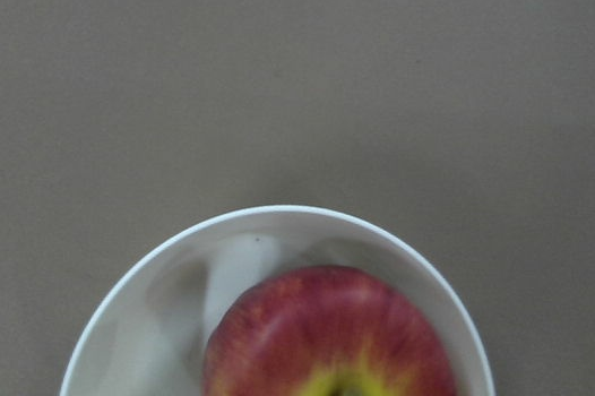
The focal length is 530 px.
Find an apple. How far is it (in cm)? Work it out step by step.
Position in the image: (318, 330)
Edges: (214, 330), (433, 330)
Apparent span = 433 - 214 = 219 px
Physical span ~ 6.7 cm
Distance from the camera = focal length * physical span / apparent span = 530 * 6.7 / 219 = 16.2 cm
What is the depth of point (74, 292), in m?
0.189
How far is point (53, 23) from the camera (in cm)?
20.2
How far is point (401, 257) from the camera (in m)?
0.167
